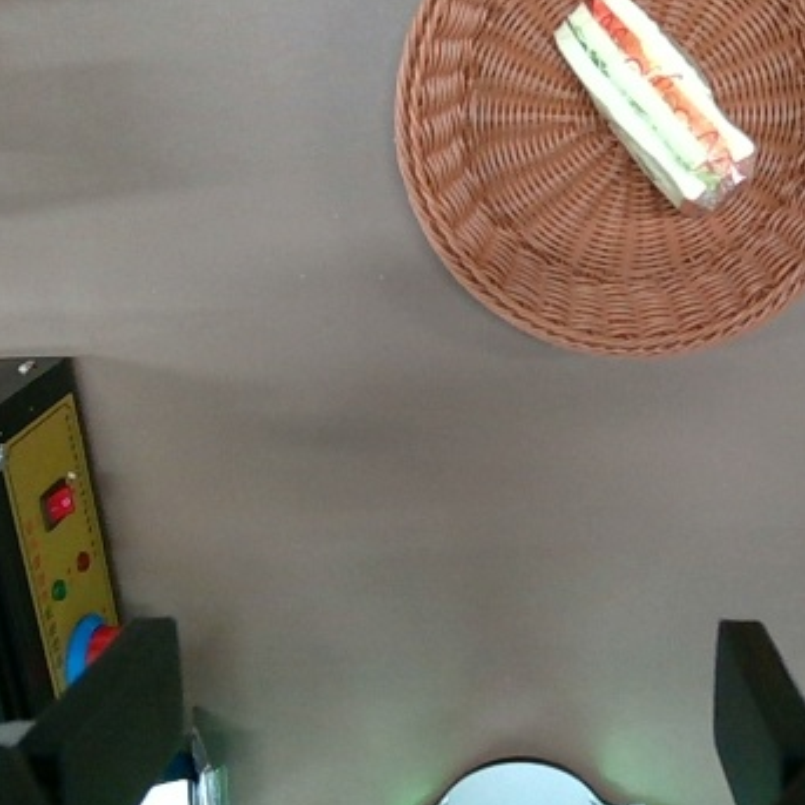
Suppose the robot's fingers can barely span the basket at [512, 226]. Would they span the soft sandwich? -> yes
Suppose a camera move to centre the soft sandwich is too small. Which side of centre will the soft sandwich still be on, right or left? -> right
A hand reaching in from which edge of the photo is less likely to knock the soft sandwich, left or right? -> left
